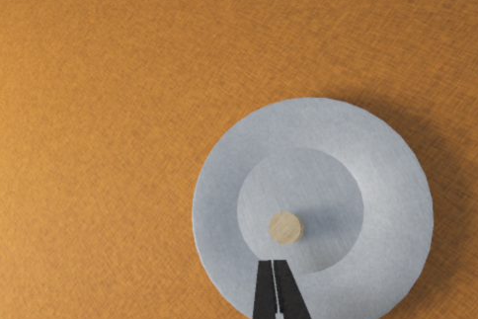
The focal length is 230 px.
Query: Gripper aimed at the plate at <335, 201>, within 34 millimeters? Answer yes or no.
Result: No.
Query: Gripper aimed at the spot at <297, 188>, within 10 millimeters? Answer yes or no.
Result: No.
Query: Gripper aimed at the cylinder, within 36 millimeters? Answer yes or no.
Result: Yes.
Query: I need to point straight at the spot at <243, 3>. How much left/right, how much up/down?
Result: 21 millimeters to the left; 209 millimeters up.
